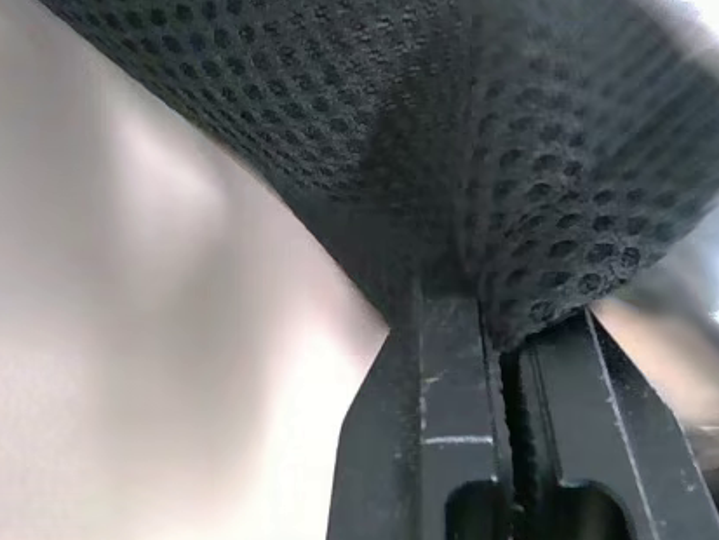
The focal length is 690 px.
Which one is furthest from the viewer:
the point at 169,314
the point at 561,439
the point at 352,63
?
the point at 169,314

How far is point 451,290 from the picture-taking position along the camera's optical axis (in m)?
0.071

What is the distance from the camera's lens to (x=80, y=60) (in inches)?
5.16

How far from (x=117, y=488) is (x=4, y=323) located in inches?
1.38

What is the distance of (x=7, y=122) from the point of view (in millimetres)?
125

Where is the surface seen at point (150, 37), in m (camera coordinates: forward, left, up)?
(0.120, 0.036, 0.041)

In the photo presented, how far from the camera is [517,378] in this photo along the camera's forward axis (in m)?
0.068

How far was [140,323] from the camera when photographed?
0.448 feet

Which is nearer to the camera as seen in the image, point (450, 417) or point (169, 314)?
point (450, 417)

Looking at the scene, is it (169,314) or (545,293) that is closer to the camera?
(545,293)

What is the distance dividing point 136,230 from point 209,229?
0.016 metres

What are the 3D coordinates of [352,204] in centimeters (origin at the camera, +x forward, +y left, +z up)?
(11.5, 0.1, 1.1)

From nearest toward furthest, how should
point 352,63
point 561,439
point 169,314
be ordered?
point 561,439 → point 352,63 → point 169,314

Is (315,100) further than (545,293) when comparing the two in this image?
Yes

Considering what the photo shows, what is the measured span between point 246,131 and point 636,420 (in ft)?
0.275

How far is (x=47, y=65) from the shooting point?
0.129 m

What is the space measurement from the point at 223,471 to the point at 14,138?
0.243 feet

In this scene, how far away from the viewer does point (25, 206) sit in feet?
0.412

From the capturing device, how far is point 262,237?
0.157m

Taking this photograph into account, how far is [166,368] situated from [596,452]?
9.7 cm

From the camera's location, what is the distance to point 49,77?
0.425ft

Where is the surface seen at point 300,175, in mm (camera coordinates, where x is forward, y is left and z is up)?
(124, 10, 17)

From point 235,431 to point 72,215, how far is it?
5.4cm
